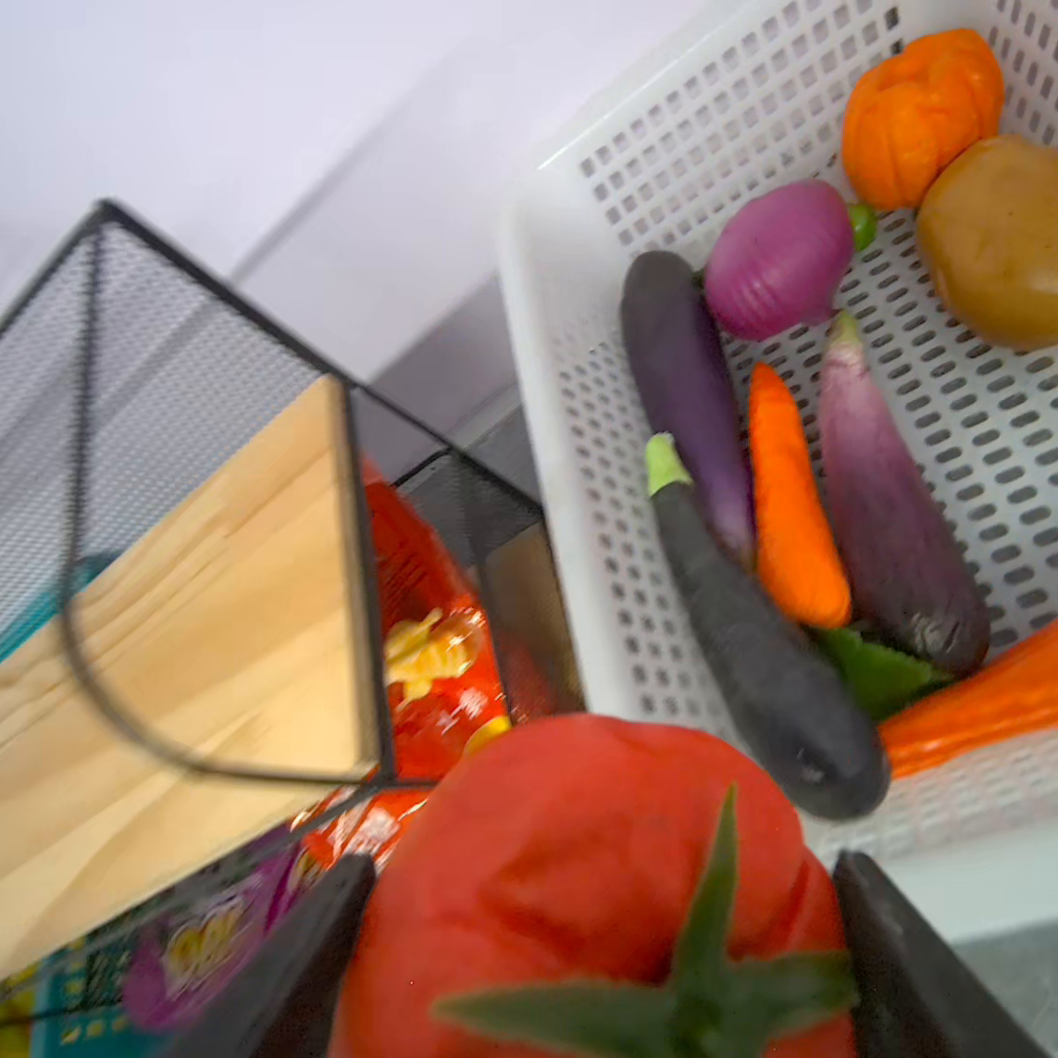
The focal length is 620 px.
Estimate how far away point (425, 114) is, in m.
0.323
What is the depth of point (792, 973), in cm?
7.5
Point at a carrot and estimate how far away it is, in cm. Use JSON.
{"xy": [802, 576], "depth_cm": 25.3}
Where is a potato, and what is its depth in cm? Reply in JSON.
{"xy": [1025, 248], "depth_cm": 23.8}
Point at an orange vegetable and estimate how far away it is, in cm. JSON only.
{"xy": [926, 102], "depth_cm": 27.0}
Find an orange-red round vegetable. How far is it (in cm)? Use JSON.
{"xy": [537, 885], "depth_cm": 7.3}
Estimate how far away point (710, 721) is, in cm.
24.2
